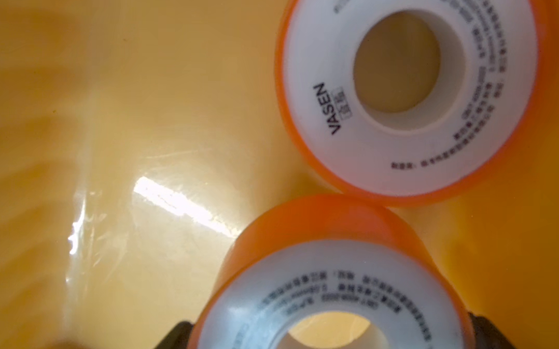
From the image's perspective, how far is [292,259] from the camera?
8.8 cm

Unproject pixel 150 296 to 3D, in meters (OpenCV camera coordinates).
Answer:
(-0.051, 0.046, 0.156)

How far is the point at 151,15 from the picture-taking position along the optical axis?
0.381 ft

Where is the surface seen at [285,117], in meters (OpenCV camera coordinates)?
(0.002, -0.016, 0.102)

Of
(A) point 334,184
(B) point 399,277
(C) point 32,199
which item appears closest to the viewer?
(B) point 399,277

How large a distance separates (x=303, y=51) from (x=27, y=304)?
0.132 metres

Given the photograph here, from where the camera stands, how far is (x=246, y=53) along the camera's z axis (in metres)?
0.117

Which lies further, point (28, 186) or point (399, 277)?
point (28, 186)

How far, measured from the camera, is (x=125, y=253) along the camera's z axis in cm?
14.9

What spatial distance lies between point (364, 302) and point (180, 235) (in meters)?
0.082

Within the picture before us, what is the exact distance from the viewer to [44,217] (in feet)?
0.445

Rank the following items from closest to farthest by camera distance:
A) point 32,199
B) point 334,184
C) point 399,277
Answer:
point 399,277 → point 334,184 → point 32,199

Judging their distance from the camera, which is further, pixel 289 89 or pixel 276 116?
pixel 276 116

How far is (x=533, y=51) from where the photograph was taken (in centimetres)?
8.5

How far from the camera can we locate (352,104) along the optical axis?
97mm

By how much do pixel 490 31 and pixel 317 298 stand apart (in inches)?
3.19

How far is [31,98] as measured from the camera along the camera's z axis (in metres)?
0.115

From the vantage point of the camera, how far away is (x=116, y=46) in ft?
0.395

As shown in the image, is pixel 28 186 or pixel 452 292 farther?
pixel 28 186

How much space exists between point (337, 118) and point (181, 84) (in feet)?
0.188

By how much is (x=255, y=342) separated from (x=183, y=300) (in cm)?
7.0

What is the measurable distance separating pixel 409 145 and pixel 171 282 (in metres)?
0.109

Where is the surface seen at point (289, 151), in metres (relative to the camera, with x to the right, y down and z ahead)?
(0.004, -0.008, 0.128)
